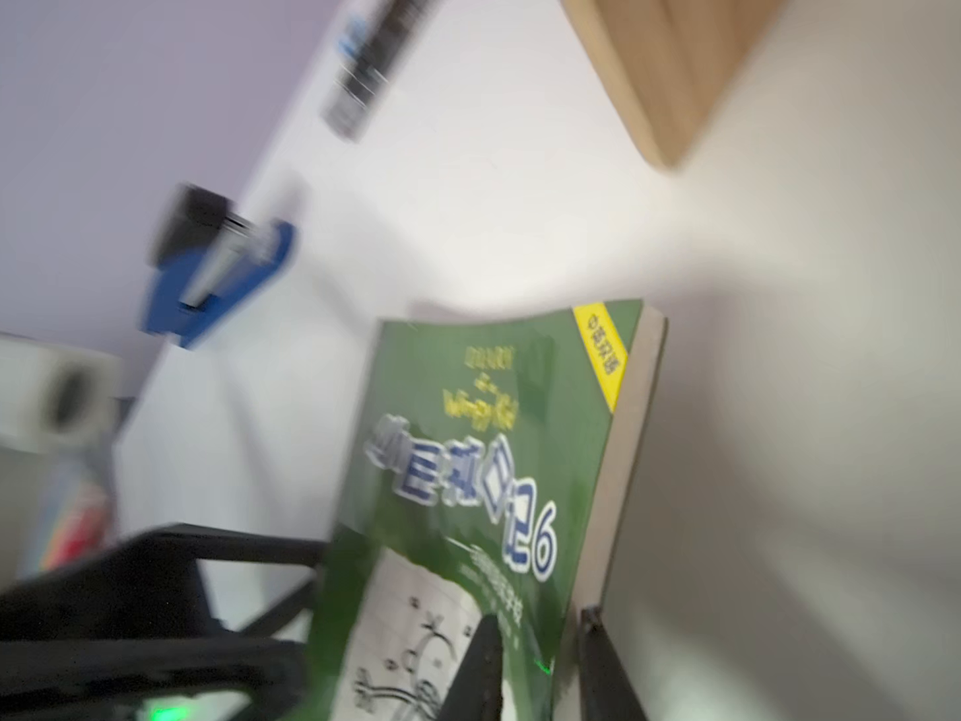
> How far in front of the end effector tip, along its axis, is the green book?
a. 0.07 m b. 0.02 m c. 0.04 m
a. 0.07 m
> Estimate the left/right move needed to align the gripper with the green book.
0.01 m to the left
